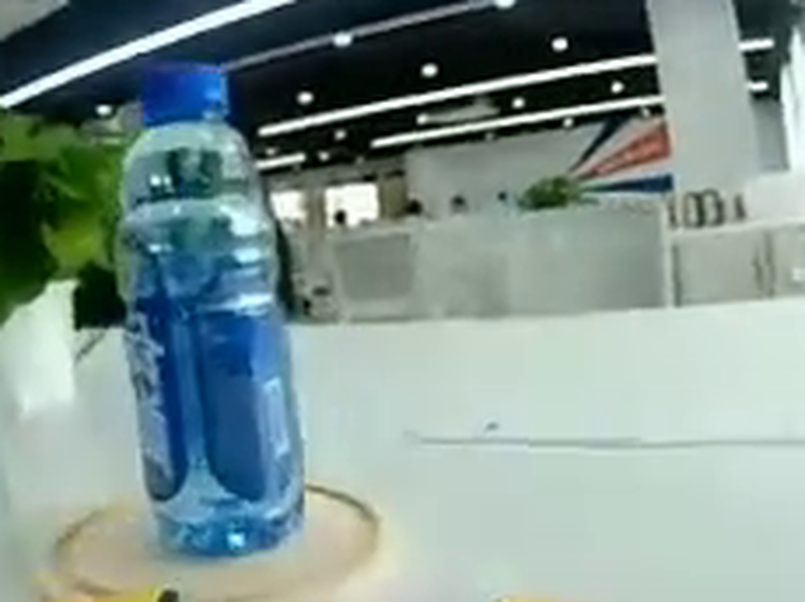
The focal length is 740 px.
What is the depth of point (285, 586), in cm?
26.0
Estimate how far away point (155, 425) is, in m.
0.30
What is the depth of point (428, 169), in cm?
509.6
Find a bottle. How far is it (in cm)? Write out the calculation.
Position in the image: (201, 246)
Endpoints: (127, 319), (277, 303)
Span in pixels = √((277 − 127)² + (319 − 303)²) = 151 px
Real span ≈ 6.2 cm
Depth = focal length × real span / span in pixels = 740 × 6.2 / 151 = 30.4 cm
